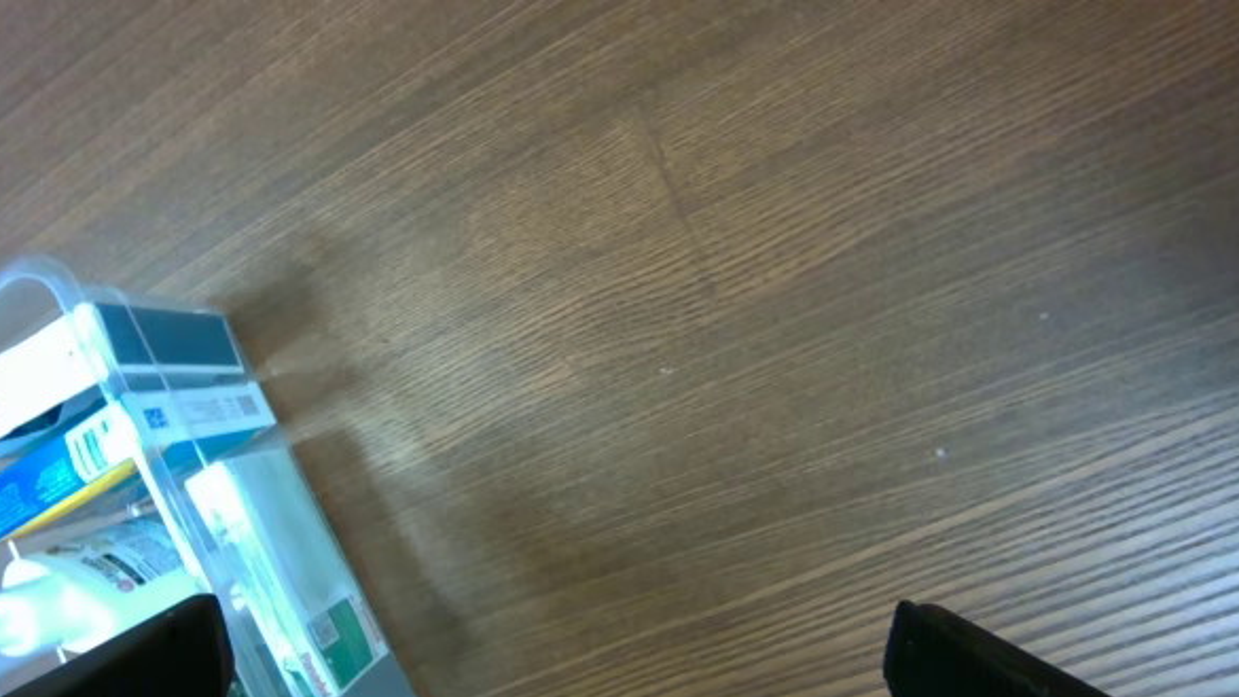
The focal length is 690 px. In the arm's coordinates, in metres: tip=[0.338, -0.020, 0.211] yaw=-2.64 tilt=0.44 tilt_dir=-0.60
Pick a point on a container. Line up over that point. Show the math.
Container: at (255, 543)
Going straight down, the gripper lands at: (682, 435)
Error right in the picture ~ -0.185 m
Error up in the picture ~ -0.047 m
Picture right, in the arm's axes = (cos(yaw), sin(yaw)) = (cos(-2.64), sin(-2.64)) = (-0.877, -0.481)
Picture up, in the arm's axes = (-sin(yaw), cos(yaw)) = (0.481, -0.877)
Move = error right * picture right + error up * picture up = -0.185 * (-0.877, -0.481) + (-0.047) * (0.481, -0.877) = (0.140, 0.130) m
New position = tip + move = (0.338, -0.020) + (0.140, 0.130) = (0.478, 0.110) m
Length of the move = sqrt(0.140**2 + 0.130**2) = 0.191 m
Lined up to begin with (within 0.02 m)? 0.191 >= 0.02, so no
